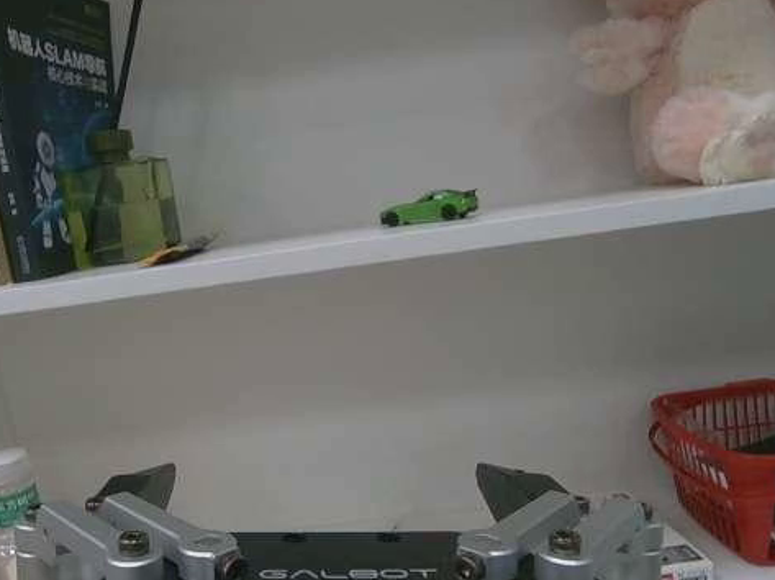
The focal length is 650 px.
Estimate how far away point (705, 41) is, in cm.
53.6
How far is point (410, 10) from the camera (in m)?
0.645
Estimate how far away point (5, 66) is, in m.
0.507
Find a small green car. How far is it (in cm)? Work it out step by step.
Position in the image: (430, 208)
Edges: (381, 212), (477, 202)
Size in the image = sqrt((477 - 381)**2 + (212 - 202)**2) = 97 px
Actual size ~ 7.9 cm
Distance from the camera = focal length * actual size / size in the image = 650 * 7.9 / 97 = 52.9 cm
